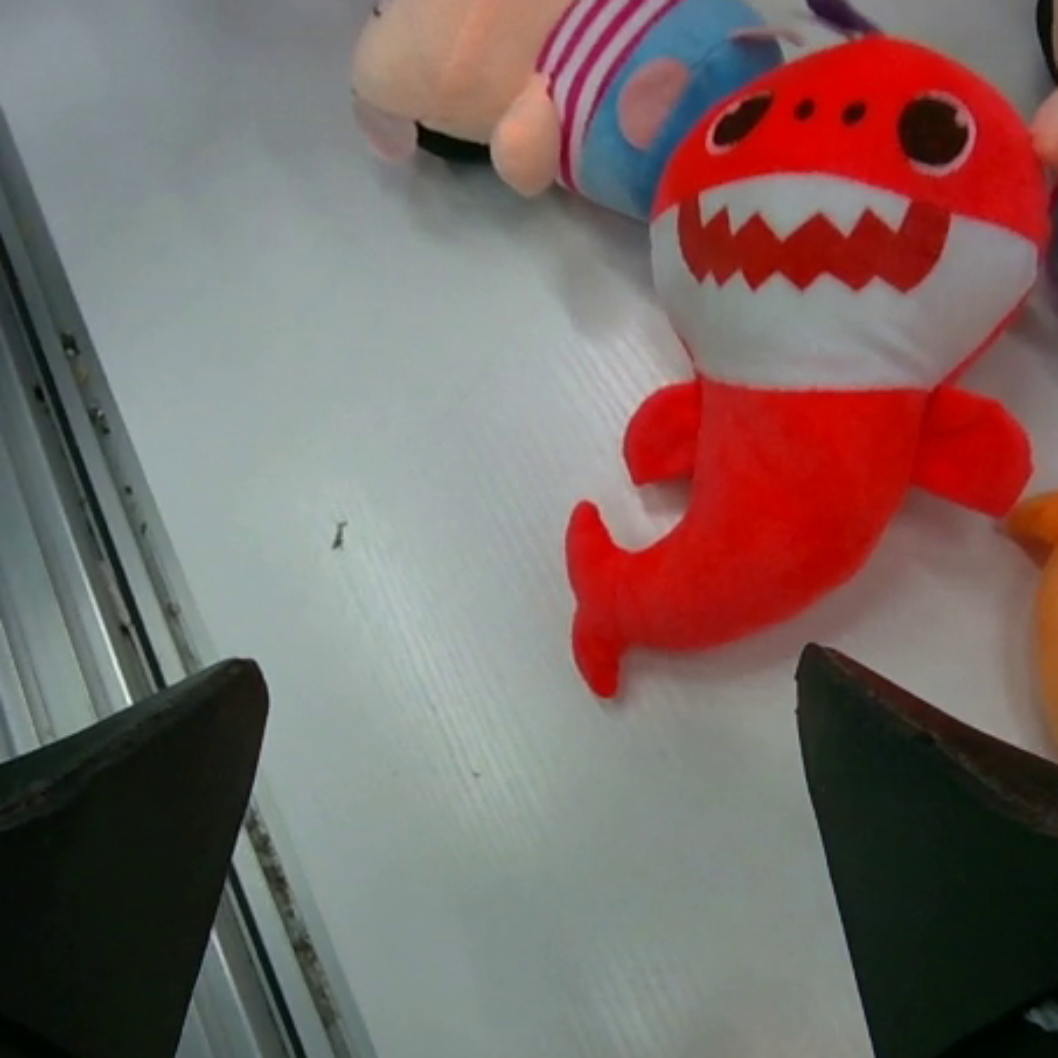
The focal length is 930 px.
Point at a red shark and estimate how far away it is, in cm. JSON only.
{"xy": [848, 232], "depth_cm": 25.1}
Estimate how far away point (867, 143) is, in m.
0.250
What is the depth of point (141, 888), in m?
0.106
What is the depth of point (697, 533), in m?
0.291
